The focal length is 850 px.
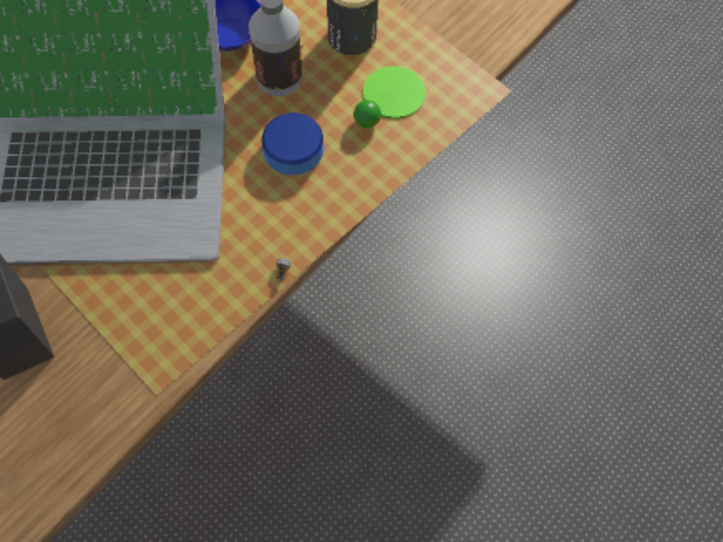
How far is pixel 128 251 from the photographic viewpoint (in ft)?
3.624

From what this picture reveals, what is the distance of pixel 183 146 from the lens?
3.853 ft

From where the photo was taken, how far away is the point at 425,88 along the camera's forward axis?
1237 millimetres

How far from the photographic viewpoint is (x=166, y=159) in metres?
1.164

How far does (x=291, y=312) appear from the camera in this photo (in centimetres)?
209.9

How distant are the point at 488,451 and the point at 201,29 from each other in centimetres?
122.6

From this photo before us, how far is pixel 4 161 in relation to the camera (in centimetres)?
115.8

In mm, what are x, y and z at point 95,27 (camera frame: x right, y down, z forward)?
(-350, -320, 1108)

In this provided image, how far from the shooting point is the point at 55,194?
113.8 cm

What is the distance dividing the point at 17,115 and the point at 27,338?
14.43 inches

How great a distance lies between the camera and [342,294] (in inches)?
83.59

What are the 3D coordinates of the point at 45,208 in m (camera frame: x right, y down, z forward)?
(-0.421, -0.084, 1.129)
